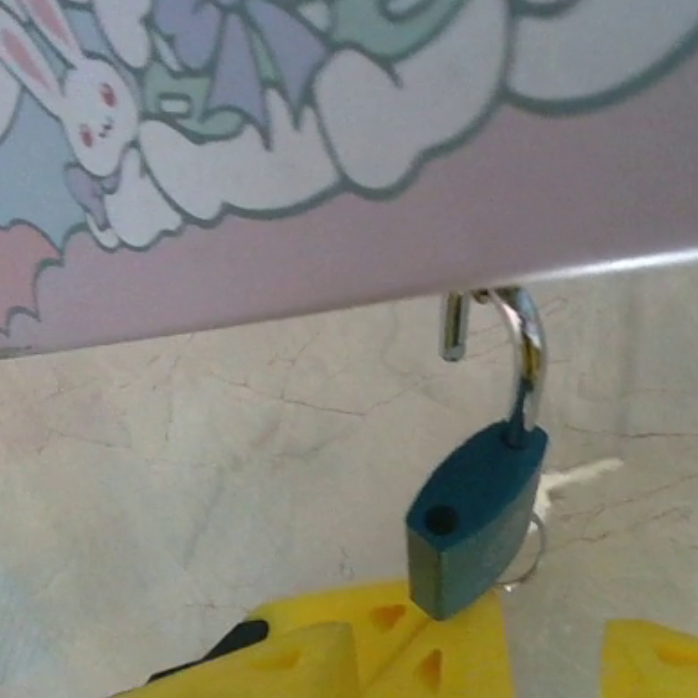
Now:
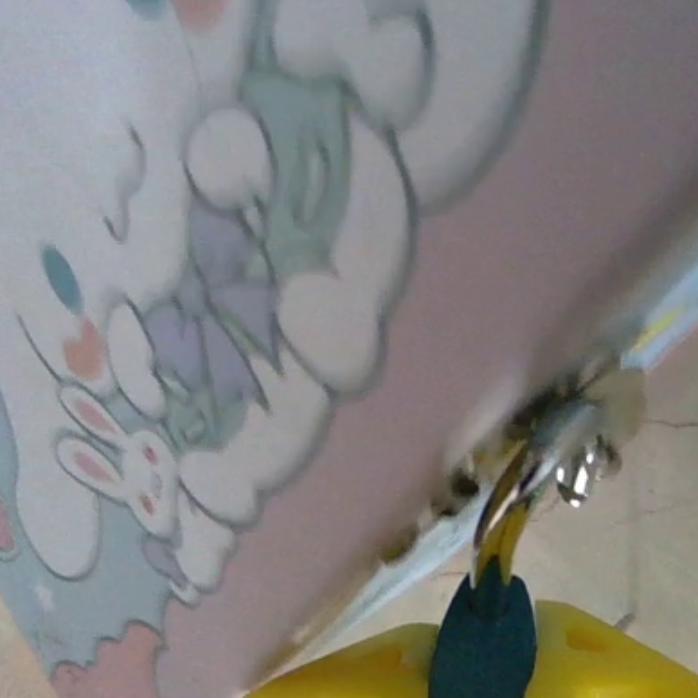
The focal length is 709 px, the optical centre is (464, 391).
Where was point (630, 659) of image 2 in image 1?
on the gripper
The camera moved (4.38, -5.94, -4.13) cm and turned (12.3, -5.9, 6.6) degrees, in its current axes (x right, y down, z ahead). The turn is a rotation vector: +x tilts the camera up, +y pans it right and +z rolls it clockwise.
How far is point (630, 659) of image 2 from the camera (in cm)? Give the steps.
Match in image 1: it moves with the camera, so can't triangulate
Estimated depth ≈ 7.6 cm
